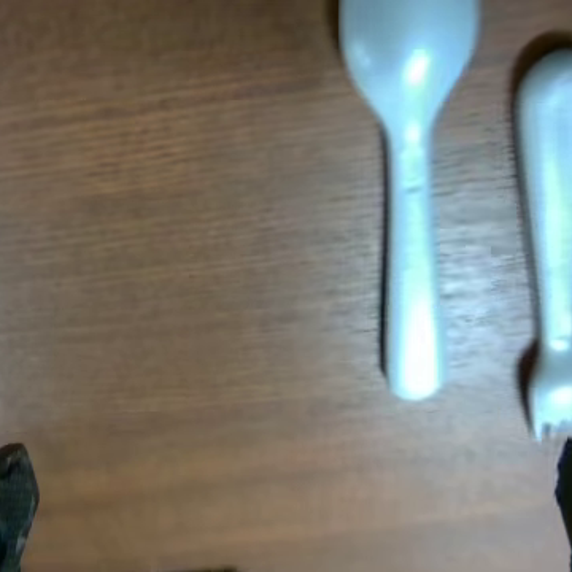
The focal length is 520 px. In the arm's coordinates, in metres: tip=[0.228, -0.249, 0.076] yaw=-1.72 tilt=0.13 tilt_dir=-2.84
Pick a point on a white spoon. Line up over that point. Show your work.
White spoon: at (409, 38)
Going straight down, the gripper lands at: (269, 253)
Offset right in the picture ≈ 0.035 m
Offset up in the picture ≈ 0.066 m
Picture right, in the arm's axes = (cos(yaw), sin(yaw)) = (cos(-1.72), sin(-1.72)) = (-0.149, -0.989)
Picture up, in the arm's axes = (-sin(yaw), cos(yaw)) = (0.989, -0.149)
Move = offset right × picture right + offset up × picture up = 0.035 × (-0.149, -0.989) + 0.066 × (0.989, -0.149) = (0.060, -0.044) m
Target = tip + move = (0.228, -0.249) + (0.060, -0.044) = (0.288, -0.293) m
Distance to move = √(0.060² + (-0.044)²) = 0.074 m
Already lined up (within 0.02 m)? 0.074 ≥ 0.02, so no
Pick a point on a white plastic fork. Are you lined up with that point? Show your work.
White plastic fork: at (561, 94)
Going straight down, the gripper lands at: (269, 253)
Offset right in the picture ≈ 0.078 m
Offset up in the picture ≈ 0.052 m
Picture right, in the arm's axes = (cos(yaw), sin(yaw)) = (cos(-1.72), sin(-1.72)) = (-0.149, -0.989)
Picture up, in the arm's axes = (-sin(yaw), cos(yaw)) = (0.989, -0.149)
Move = offset right × picture right + offset up × picture up = 0.078 × (-0.149, -0.989) + 0.052 × (0.989, -0.149) = (0.040, -0.085) m
Target = tip + move = (0.228, -0.249) + (0.040, -0.085) = (0.268, -0.334) m
Distance to move = √(0.040² + (-0.085)²) = 0.094 m
Lined up (within 0.02 m)? 0.094 ≥ 0.02, so no
